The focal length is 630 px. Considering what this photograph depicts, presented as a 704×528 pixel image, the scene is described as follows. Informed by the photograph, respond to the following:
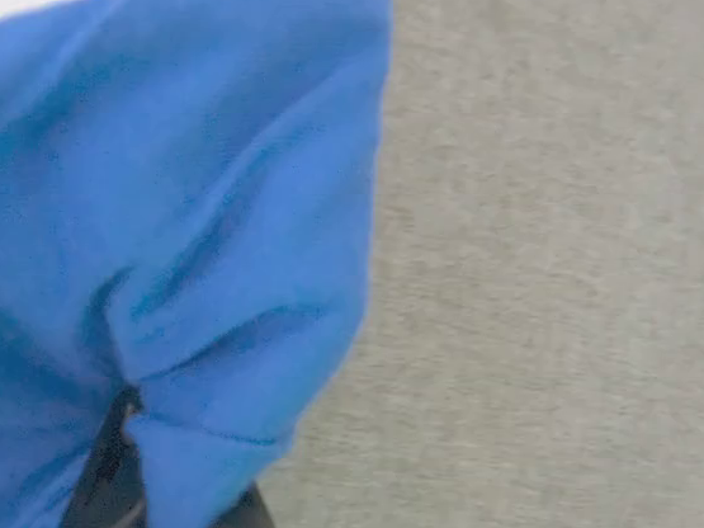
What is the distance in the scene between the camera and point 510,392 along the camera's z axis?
17.3 centimetres

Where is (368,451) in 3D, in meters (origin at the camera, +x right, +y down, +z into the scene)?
(0.004, 0.045, 0.153)

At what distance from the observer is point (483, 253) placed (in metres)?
0.17

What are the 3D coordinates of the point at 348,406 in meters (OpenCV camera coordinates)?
(-0.001, 0.034, 0.151)

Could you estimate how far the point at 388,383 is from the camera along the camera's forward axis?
6.17 inches

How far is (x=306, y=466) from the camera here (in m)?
0.14

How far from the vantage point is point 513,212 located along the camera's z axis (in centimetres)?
17.6

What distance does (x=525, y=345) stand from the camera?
17.6cm

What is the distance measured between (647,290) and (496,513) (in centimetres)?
6.8

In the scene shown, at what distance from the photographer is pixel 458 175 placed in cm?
17.3

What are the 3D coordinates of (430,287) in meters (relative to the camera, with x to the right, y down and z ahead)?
(0.018, 0.006, 0.167)

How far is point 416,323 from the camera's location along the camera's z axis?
16.3cm

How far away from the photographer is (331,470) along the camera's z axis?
148 millimetres

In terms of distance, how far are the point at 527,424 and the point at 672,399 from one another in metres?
0.04
